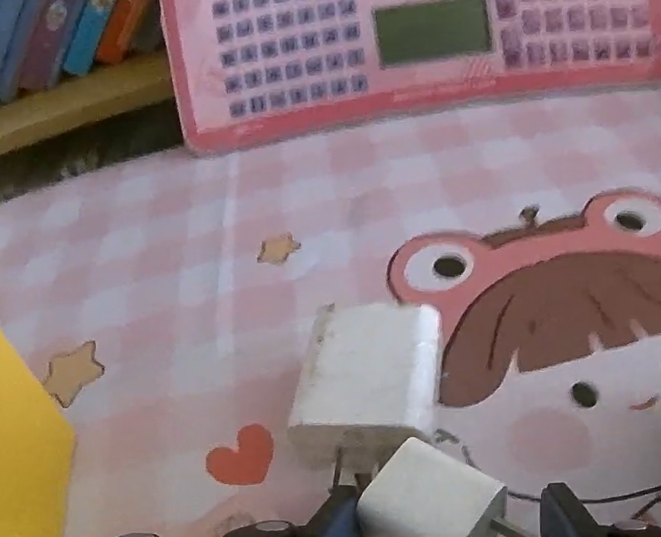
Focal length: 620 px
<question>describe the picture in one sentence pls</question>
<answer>A wrist camera view of two white plug adapters near dark gripper fingers, over a pink checkered surface with a cartoon girl print, with a pink keyed panel and some books on a shelf behind.</answer>
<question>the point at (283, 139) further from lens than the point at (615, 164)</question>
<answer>Yes</answer>
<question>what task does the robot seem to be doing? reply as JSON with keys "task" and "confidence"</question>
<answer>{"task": "picking up or placing a white plug adapter next to another one", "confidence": "medium"}</answer>
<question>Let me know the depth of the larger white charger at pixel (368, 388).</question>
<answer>The larger white charger at pixel (368, 388) sits about 18.7 cm away.</answer>
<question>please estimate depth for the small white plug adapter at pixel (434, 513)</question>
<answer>13.1 cm or so.</answer>
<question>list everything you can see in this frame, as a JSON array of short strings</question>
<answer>["two white plug adapters", "pink checkered surface with cartoon print", "pink panel with rows of small keys and a green screen", "row of books on a wooden shelf", "yellow object at the left edge", "dark gripper fingers"]</answer>
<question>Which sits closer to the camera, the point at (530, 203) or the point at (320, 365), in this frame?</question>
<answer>The closer one is the point at (320, 365).</answer>
